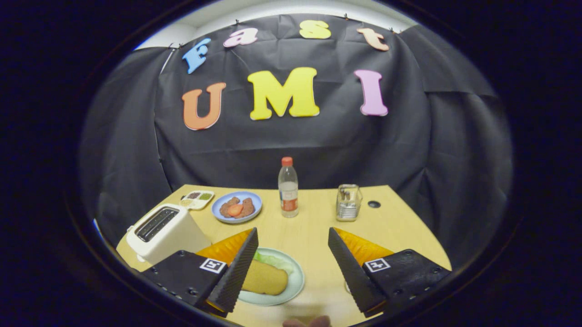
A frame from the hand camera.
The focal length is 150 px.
3D dist the spot at pixel (185,178) to the spot at pixel (222,220): 62.7 cm
est. distance the spot at pixel (209,232) to the spot at pixel (380,215): 60.9 cm
nearest pick (the spot at pixel (222,220), the spot at pixel (295,124)): The spot at pixel (222,220)
sensor-to-spot at pixel (380,215) distance: 42.9 cm
